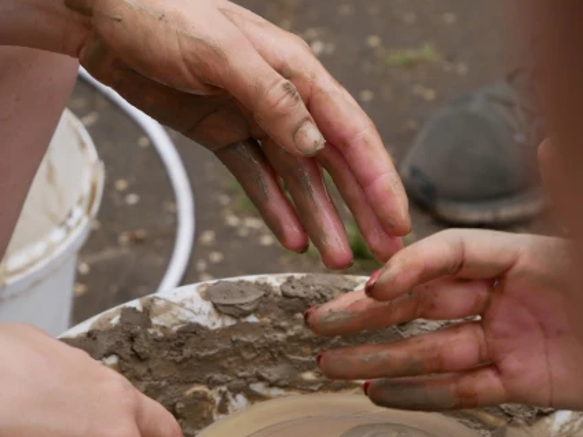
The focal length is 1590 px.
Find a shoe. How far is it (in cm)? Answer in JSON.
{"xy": [480, 157], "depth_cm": 131.6}
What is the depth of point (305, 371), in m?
0.900
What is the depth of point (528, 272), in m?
0.814
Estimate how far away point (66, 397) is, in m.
0.655
